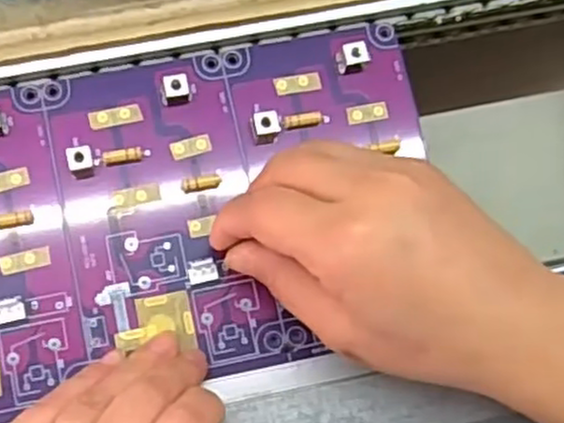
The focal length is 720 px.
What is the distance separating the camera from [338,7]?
1.123ft

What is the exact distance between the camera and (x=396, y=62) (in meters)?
0.349

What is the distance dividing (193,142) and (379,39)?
103 mm

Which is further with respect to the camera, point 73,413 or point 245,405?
point 245,405

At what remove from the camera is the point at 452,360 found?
0.255m

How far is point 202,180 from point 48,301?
0.086 m

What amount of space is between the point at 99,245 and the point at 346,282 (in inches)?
4.65

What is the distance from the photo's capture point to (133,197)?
315 millimetres

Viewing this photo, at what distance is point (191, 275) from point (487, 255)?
124mm

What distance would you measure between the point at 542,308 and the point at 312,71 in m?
0.150

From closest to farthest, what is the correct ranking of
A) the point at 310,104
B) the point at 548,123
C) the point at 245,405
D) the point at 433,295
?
the point at 433,295, the point at 245,405, the point at 310,104, the point at 548,123

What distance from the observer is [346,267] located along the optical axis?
247 millimetres

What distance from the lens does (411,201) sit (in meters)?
0.250

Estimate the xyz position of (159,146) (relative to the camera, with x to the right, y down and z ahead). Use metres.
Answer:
(-0.056, -0.029, 0.321)

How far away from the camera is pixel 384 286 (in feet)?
0.810

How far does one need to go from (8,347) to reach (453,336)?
17.9 cm

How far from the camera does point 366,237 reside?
24.3cm

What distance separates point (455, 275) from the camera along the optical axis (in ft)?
0.803

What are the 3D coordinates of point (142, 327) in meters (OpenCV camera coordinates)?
(-0.060, 0.050, 0.304)

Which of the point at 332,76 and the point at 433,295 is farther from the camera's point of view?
the point at 332,76

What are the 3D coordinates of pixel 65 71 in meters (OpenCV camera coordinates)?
(-0.100, -0.064, 0.323)

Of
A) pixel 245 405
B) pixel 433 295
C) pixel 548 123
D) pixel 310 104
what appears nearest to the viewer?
pixel 433 295
